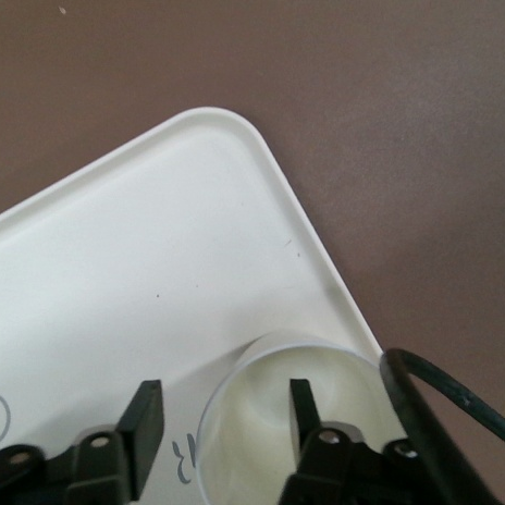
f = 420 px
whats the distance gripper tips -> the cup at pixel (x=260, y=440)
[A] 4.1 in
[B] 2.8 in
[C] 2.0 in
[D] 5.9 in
B
